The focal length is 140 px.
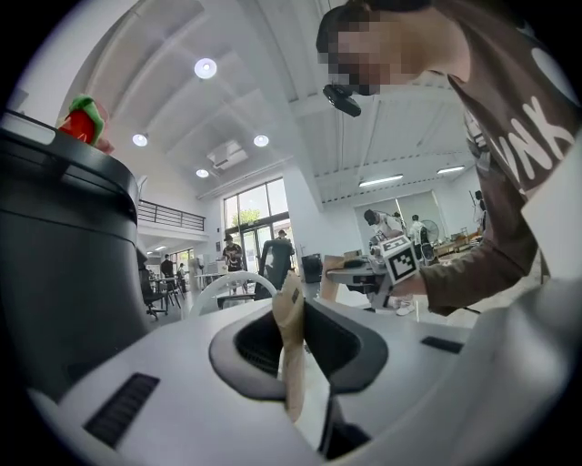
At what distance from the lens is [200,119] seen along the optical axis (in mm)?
3380

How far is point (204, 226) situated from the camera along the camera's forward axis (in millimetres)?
6072

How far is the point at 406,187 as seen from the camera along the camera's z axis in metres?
4.134

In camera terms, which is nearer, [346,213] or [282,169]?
[346,213]

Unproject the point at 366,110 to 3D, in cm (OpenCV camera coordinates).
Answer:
(103.8, -169.2, 142.6)

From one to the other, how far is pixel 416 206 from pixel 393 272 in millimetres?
5919

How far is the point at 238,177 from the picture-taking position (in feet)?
17.556

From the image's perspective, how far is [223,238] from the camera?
225.04 inches

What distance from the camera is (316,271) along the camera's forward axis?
4.435 m

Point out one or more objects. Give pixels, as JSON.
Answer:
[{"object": "tan toothbrush", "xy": [292, 356]}]

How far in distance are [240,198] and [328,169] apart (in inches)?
168.23

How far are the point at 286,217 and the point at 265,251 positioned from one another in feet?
14.441

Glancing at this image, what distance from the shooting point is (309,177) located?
104.64 inches

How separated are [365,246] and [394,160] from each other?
111.66 inches

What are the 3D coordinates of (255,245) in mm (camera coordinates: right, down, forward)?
(-1462, 596, 5404)

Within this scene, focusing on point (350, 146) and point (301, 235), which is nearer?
point (350, 146)

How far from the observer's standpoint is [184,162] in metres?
4.849

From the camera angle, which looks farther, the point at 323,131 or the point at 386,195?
the point at 386,195
